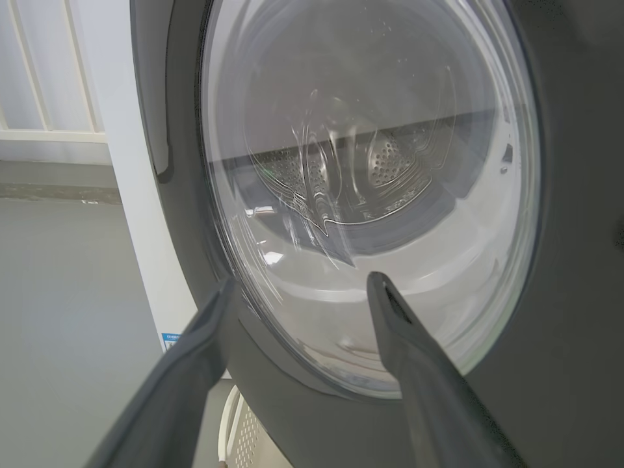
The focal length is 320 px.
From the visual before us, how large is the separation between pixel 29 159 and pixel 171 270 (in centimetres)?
126.8

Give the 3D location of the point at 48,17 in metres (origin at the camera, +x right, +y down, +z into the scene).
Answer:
(-0.819, -0.672, 0.931)

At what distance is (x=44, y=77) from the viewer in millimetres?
1019

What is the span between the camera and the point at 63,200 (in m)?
1.16

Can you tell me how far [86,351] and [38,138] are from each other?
3.072ft

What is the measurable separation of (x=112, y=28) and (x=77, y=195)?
1059mm

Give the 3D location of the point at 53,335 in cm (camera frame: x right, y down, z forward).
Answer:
(-53.0, 20.9, 64.4)

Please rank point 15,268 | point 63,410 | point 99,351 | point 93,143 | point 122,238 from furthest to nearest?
point 93,143, point 122,238, point 15,268, point 99,351, point 63,410

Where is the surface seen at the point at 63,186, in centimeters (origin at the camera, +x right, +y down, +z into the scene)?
(-88.0, -16.8, 110.8)

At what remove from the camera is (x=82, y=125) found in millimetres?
1117

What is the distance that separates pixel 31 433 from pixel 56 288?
37.7cm

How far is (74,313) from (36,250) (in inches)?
13.32

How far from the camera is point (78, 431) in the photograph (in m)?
0.49

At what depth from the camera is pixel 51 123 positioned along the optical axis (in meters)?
1.10

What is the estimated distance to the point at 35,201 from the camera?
113.8 centimetres

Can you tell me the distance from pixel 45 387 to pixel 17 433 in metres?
0.08

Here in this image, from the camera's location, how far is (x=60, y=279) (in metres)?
0.79

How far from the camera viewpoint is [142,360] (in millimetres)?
606

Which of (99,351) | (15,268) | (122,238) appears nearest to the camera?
(99,351)

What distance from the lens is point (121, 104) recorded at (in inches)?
13.35

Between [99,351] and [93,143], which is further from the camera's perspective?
[93,143]

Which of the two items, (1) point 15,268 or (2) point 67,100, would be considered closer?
(1) point 15,268

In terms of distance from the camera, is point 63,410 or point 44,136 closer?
point 63,410
